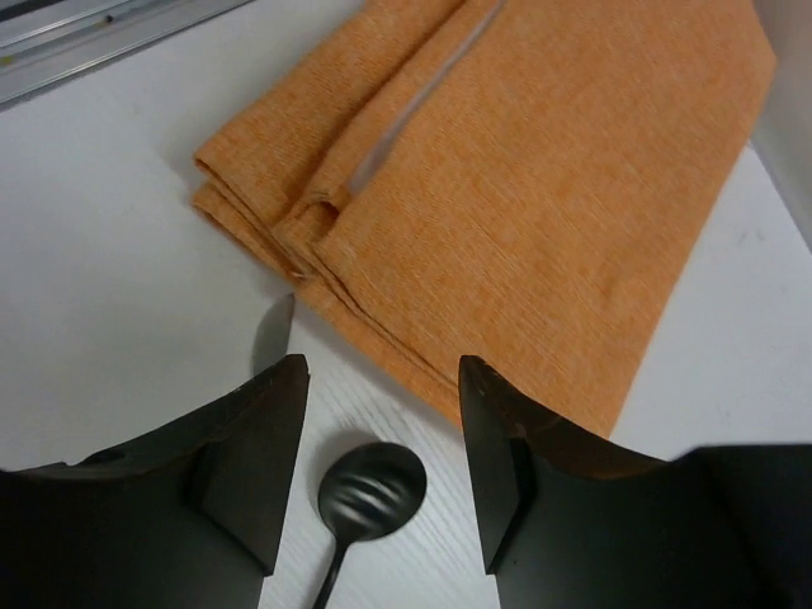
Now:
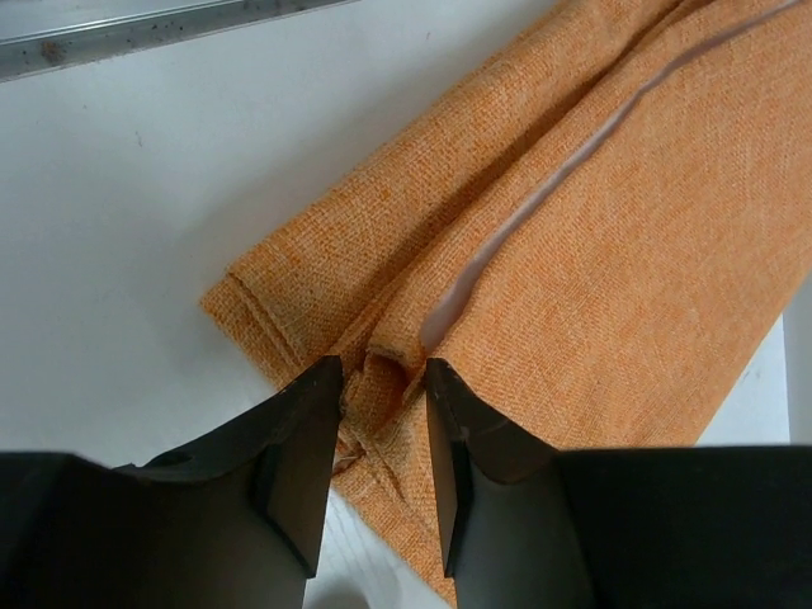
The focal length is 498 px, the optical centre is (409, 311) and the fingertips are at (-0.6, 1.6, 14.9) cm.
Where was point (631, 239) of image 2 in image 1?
[538, 115]
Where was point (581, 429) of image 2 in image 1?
[538, 273]
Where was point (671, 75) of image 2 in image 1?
out of view
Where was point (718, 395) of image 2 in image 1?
[684, 236]
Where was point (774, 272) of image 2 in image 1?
[710, 122]
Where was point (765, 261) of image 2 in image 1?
[696, 114]
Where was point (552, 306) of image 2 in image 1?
[475, 173]
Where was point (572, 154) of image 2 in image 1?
[451, 54]
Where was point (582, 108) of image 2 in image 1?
[451, 21]
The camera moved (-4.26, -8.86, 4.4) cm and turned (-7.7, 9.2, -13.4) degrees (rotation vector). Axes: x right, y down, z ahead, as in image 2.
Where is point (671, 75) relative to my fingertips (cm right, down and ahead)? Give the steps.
Same point in image 1: out of view, so can't triangulate
Depth by eye ≈ 21.4 cm
Right of the camera ≈ 11.4 cm
Down from the camera ≈ -10.3 cm
Offset = (right, down, depth) - fingertips = (11.4, -10.3, 21.4) - (-0.6, 1.6, 14.9) = (12.0, -11.9, 6.5) cm
If I closed now, would that point be between the fingertips? no
